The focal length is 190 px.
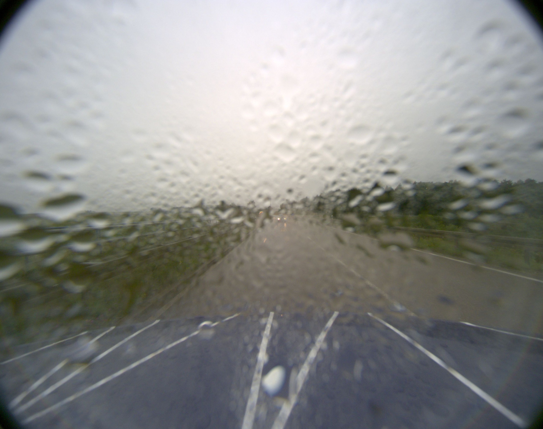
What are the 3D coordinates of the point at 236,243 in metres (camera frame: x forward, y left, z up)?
(10.22, 1.91, -1.44)

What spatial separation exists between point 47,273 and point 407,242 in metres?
14.0

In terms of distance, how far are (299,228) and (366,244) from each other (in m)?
12.0

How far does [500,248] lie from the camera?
5.43m

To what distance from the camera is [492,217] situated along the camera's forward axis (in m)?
71.1

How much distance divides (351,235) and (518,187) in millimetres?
114149

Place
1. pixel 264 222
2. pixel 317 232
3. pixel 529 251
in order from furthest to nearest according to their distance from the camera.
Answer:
pixel 264 222 → pixel 317 232 → pixel 529 251

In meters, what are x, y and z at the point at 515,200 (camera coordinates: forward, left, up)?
(75.68, -96.29, 6.25)

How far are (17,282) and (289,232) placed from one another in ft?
49.3

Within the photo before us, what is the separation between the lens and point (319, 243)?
34.4 feet

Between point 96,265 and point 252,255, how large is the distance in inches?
223

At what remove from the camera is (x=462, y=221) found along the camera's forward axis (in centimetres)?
6654

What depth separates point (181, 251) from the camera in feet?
18.8

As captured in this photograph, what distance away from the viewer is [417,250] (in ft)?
26.5

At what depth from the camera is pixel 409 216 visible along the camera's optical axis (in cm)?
7952

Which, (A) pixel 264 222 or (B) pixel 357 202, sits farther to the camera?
(A) pixel 264 222

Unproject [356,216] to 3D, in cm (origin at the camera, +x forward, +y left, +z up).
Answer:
(2959, -1300, 7)

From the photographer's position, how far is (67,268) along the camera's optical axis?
19.7 ft

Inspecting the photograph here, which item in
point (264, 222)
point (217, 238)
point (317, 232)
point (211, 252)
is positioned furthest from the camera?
point (264, 222)

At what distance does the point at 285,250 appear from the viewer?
874cm

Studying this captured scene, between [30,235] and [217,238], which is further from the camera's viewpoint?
[217,238]

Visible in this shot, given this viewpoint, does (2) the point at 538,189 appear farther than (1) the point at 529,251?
Yes

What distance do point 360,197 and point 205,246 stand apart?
91.4ft
